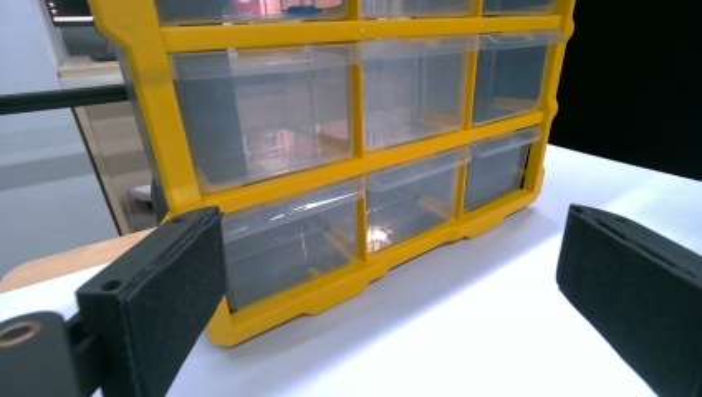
The camera is separated from the cabinet at [348, 139] by 267 millimeters.
From the viewpoint of this photo, the spot at [388, 38] is 248 millimeters away.
In this image, the depth of the spot at [28, 232] is roughly 1122 millimeters.
For the spot at [300, 311] versus the spot at [283, 47], the deeper object is the spot at [300, 311].
In camera coordinates, the spot at [487, 191] has a depth of 397 millimeters.
Seen from the camera, of the spot at [538, 156] and the spot at [366, 300] the further one is the spot at [538, 156].
A straight line from the cabinet at [348, 139] to the spot at [28, 232] would be 1334 millimeters long.
